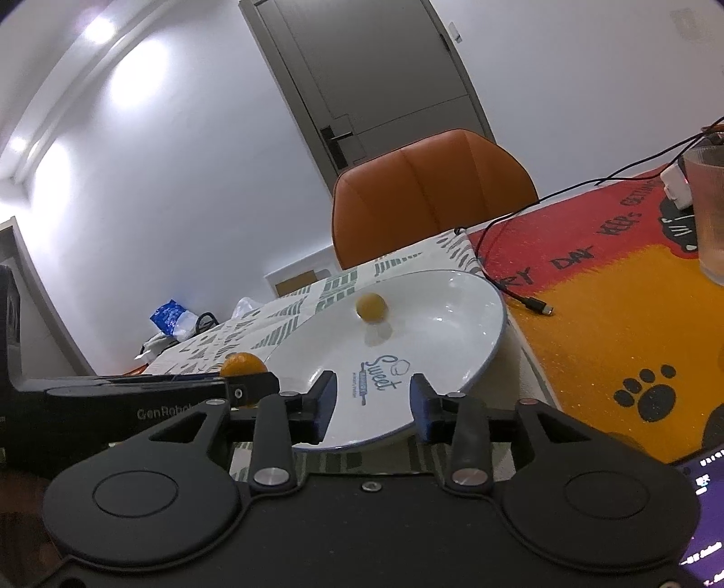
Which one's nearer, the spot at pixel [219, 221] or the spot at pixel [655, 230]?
spot at pixel [655, 230]
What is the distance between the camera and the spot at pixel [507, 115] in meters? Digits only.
1.234
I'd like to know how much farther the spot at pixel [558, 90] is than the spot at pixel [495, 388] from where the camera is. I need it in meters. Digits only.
0.574
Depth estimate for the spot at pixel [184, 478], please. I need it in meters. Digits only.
0.050
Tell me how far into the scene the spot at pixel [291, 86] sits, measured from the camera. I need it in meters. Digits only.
1.450
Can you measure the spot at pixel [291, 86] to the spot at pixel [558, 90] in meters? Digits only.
1.278
